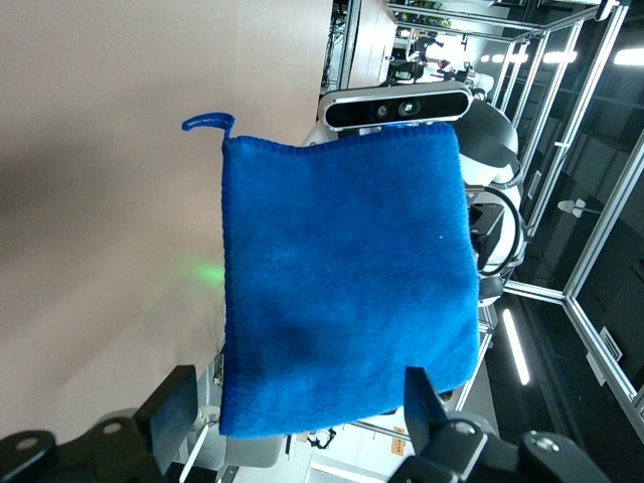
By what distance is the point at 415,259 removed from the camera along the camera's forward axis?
165 mm

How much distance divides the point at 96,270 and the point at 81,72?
24.9cm

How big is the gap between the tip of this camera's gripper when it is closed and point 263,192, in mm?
86

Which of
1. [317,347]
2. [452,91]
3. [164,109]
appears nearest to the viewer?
[317,347]

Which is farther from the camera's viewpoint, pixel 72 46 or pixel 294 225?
pixel 72 46

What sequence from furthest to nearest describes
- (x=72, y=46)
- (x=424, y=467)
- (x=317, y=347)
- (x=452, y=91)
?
1. (x=72, y=46)
2. (x=452, y=91)
3. (x=317, y=347)
4. (x=424, y=467)

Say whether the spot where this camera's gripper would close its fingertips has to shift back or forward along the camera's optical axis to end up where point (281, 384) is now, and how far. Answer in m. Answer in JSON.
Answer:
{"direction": "back", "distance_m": 0.021}

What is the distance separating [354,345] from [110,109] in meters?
0.486

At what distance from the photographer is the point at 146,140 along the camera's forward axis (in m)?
0.572

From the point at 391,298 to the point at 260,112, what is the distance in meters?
0.918

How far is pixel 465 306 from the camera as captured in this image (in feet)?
0.533

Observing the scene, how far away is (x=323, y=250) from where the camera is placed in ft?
0.534

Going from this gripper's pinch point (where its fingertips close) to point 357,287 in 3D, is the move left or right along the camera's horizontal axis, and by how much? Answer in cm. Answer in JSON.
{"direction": "right", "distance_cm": 2.4}

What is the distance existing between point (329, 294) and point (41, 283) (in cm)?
43.8

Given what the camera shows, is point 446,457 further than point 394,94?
No

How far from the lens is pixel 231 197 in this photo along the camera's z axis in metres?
0.162

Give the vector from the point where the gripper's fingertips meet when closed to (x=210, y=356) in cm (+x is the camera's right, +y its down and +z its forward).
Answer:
(-28.9, 22.8, 85.2)

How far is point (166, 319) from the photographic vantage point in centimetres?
74.6

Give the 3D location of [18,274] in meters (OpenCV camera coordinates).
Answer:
(-0.328, 0.031, 0.414)

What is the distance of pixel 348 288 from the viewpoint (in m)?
0.158

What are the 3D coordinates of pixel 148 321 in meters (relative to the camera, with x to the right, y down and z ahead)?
(-0.313, 0.134, 0.688)

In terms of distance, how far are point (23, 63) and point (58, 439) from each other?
47.3cm

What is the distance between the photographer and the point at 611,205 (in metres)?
1.365

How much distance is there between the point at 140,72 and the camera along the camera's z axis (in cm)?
52.6

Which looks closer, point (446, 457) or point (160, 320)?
point (446, 457)

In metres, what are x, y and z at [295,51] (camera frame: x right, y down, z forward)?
(-0.088, -0.571, 1.142)

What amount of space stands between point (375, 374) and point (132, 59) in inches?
20.99
